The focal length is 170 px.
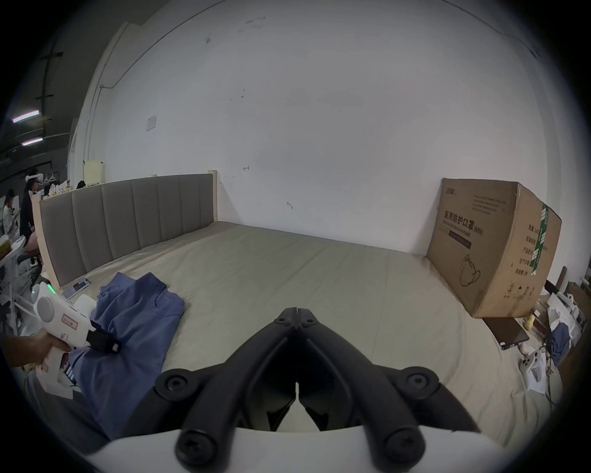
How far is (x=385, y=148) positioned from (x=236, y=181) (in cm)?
98.5

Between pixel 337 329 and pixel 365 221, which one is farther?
pixel 365 221

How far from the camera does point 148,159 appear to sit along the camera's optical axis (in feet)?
4.558

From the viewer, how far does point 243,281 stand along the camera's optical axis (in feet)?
1.827

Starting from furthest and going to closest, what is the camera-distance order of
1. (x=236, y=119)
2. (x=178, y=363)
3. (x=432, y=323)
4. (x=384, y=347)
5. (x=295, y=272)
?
(x=236, y=119) → (x=295, y=272) → (x=432, y=323) → (x=384, y=347) → (x=178, y=363)

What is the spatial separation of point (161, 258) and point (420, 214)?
1373mm

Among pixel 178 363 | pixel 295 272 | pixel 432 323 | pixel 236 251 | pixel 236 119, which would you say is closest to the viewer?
pixel 178 363

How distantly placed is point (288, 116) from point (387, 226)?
907mm

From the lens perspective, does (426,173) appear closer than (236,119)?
Yes

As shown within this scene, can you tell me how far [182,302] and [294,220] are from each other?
0.833m

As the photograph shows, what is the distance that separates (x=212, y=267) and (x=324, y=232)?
27.64 inches

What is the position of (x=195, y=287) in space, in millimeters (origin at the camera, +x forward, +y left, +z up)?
(484, 315, -161)

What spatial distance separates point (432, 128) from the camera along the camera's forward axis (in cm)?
68.7

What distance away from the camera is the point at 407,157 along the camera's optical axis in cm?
80.2

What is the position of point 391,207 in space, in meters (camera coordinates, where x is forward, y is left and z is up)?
(0.920, -0.561, 0.170)

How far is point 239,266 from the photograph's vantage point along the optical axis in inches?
25.44

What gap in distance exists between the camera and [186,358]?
0.255m

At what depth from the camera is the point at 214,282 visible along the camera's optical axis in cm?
52.6

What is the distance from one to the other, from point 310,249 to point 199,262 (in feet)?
1.715

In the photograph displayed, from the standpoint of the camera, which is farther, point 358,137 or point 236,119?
point 236,119

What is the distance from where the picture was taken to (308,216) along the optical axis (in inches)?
42.75

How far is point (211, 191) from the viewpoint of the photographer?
115.2cm

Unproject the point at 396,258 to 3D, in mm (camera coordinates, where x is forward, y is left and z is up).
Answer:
(841, -548, -115)
